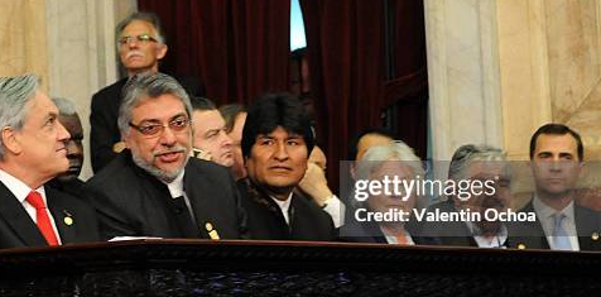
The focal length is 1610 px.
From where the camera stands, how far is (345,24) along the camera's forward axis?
27.0 ft

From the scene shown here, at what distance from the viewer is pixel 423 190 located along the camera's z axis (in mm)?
4489

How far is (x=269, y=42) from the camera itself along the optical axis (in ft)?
27.7

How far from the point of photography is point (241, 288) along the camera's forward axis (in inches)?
144

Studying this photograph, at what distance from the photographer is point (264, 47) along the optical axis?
8.45 m

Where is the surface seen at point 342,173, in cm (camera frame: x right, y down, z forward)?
(12, 7, 467)

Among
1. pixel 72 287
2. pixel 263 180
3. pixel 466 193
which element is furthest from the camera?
pixel 263 180

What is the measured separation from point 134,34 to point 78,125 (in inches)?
65.1

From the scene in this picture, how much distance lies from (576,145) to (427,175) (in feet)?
5.16

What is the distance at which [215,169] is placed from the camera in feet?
16.8

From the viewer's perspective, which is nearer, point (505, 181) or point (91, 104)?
point (505, 181)

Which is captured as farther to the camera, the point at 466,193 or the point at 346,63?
the point at 346,63

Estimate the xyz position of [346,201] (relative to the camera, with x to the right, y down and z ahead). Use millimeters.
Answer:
(126, 145, 4399)

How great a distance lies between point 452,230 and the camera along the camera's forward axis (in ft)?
14.5

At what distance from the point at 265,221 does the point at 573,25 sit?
2760 millimetres

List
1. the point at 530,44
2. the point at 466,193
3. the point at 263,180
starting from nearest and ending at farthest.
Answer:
the point at 466,193 < the point at 263,180 < the point at 530,44

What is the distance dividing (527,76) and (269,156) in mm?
2404

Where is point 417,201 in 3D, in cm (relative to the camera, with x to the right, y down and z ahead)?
(32, 15, 442)

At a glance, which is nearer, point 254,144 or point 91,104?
point 254,144

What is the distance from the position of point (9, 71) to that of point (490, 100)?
2754 millimetres

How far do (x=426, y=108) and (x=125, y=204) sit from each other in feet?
11.9

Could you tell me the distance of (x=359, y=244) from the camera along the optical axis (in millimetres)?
3779

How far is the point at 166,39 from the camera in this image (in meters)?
8.21
